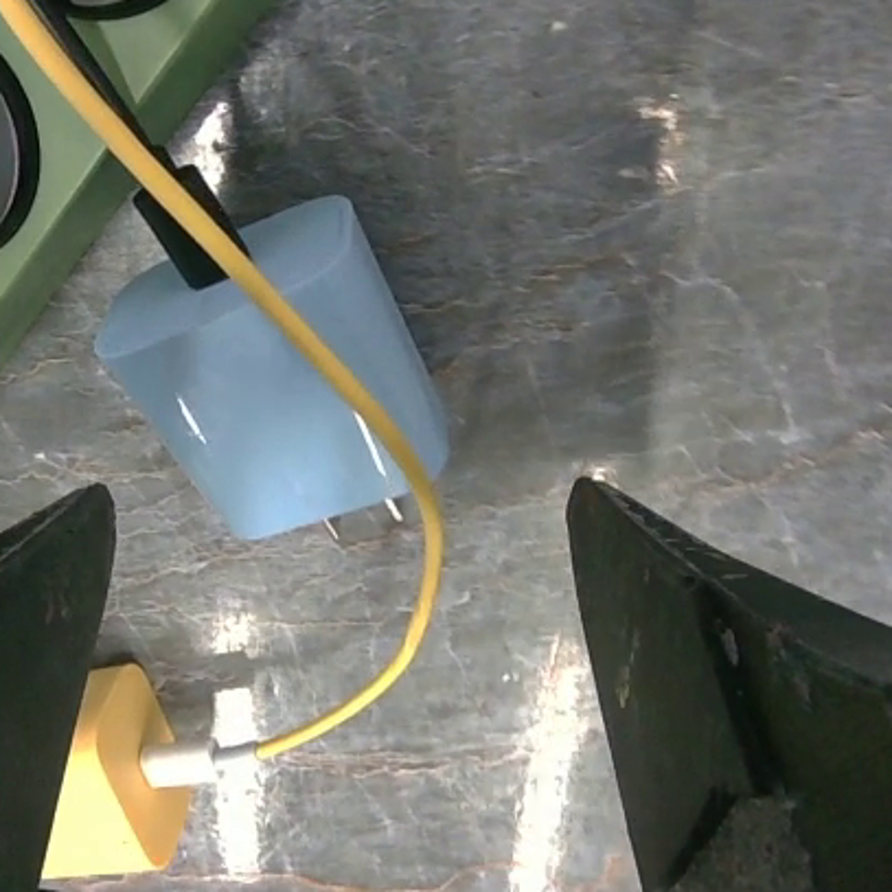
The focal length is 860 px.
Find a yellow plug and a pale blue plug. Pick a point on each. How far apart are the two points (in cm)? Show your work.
Yellow plug: at (119, 827), depth ≈ 17.7 cm
Pale blue plug: at (275, 450), depth ≈ 13.0 cm
Offset across the image ≈ 8.9 cm
Depth offset = 17.7 − 13.0 = 4.7 cm
Distance = √(offset across the image² + depth offset²) = √(8.9² + 4.7²) = 10.1 cm
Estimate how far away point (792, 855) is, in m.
0.074
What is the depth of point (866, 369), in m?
0.149
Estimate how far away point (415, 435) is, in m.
0.132
